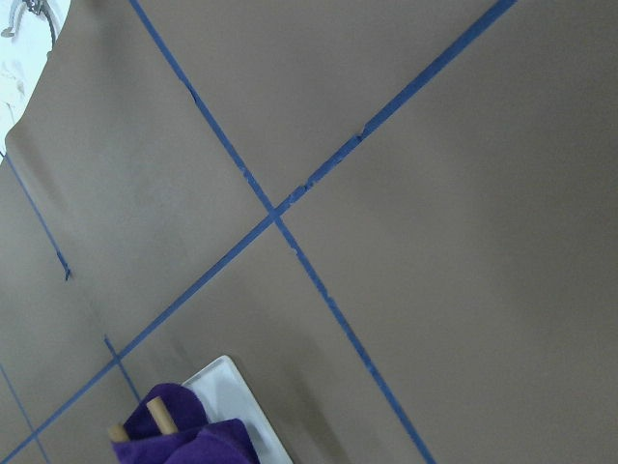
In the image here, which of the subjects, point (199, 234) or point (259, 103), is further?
point (199, 234)

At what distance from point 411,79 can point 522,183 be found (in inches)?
4.88

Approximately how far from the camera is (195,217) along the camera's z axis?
549 millimetres

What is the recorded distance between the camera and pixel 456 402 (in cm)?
41.0

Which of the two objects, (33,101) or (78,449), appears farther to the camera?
(78,449)

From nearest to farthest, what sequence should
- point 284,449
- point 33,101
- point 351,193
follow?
point 351,193
point 284,449
point 33,101

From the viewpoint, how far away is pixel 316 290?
472 mm

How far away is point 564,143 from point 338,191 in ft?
0.636

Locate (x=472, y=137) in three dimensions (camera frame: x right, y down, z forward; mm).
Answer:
(131, -75, 359)

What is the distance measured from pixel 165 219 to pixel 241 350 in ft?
0.637

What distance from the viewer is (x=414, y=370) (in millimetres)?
427

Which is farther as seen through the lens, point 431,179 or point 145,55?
point 145,55

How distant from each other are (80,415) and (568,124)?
0.873m

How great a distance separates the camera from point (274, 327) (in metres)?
0.514

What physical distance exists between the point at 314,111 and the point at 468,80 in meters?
0.145

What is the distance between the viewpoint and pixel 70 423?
0.835 m

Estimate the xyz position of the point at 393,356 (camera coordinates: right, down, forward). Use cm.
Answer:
(8.1, 12.3, 43.7)

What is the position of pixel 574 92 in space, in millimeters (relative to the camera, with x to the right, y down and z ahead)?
(187, -98, 316)

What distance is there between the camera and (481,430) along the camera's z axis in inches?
15.81

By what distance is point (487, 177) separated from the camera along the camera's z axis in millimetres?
359

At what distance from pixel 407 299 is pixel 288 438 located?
249mm

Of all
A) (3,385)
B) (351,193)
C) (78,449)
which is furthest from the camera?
(3,385)

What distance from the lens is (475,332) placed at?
0.388m
